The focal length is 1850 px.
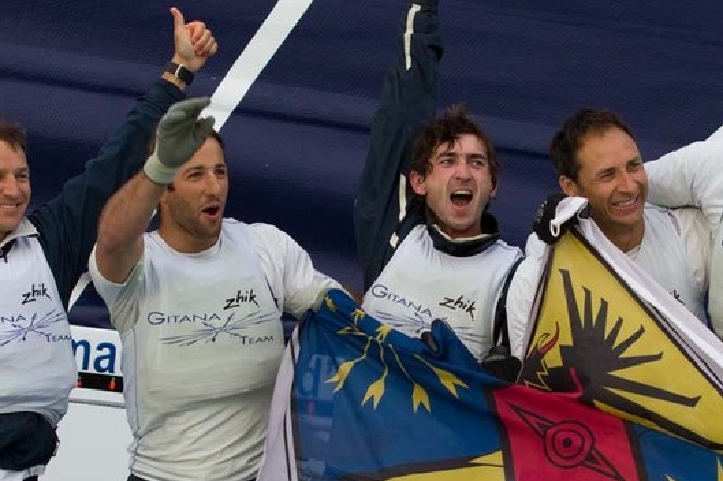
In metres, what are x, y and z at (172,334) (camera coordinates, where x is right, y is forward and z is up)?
(-0.45, 4.44, -0.22)

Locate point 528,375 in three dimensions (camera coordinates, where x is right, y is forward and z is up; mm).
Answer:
(385, 4263, -311)

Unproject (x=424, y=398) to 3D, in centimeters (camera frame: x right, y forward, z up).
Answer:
(15, 430, -37)

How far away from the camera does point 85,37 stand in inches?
207

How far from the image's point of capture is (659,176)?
4497mm

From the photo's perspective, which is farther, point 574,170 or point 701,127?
point 701,127

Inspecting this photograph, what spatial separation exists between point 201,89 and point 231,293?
1.11m

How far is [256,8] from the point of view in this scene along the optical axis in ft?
17.6

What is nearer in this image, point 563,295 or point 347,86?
point 563,295

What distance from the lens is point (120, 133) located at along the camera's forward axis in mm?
4576

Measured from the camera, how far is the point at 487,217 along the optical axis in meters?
4.65

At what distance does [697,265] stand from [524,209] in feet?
3.73

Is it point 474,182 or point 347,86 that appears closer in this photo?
point 474,182

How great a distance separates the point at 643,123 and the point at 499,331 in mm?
1296

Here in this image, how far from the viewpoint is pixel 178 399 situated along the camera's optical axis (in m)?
4.43

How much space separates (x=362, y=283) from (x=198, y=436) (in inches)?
40.7

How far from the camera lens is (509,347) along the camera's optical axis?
4480mm

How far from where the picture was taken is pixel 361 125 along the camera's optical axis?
5.37 metres

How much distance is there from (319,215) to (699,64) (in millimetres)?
1217

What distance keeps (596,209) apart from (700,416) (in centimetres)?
61

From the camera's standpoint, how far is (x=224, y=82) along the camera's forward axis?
5.38m
